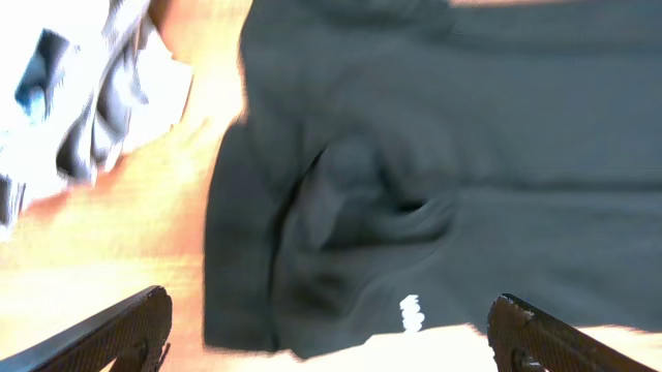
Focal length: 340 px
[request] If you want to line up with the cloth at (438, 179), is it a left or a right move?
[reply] I'm going with right.
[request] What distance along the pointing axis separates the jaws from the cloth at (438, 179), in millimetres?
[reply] Estimated 195 mm.
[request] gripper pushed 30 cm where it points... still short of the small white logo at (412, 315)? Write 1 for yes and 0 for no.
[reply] 0
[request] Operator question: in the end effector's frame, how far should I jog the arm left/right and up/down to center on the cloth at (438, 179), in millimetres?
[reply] Move the gripper 92 mm to the right and 50 mm down.
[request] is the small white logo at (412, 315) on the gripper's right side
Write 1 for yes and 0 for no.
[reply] 1
